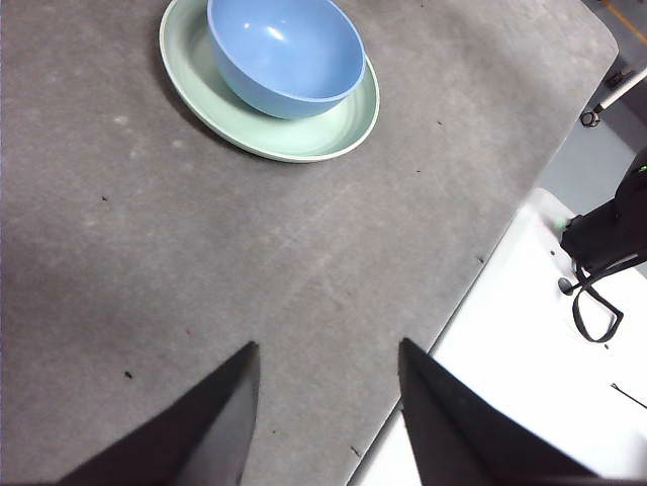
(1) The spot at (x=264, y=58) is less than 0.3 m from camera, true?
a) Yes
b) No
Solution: b) No
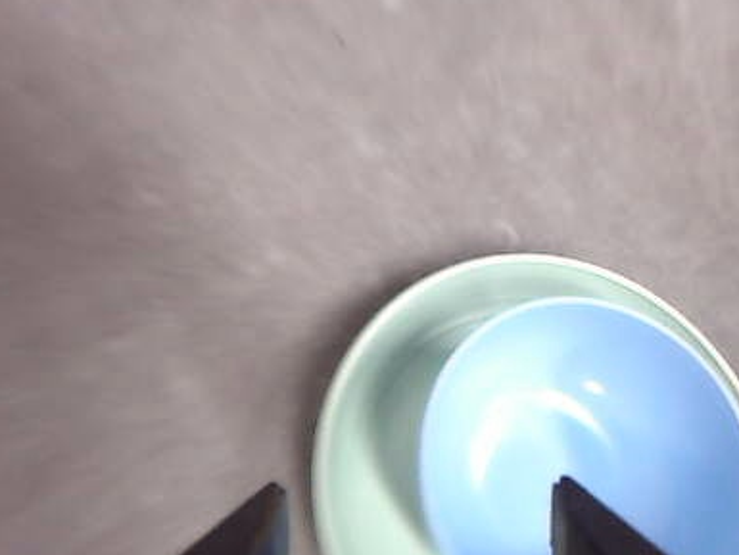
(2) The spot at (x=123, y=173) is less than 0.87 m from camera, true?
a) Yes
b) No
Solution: a) Yes
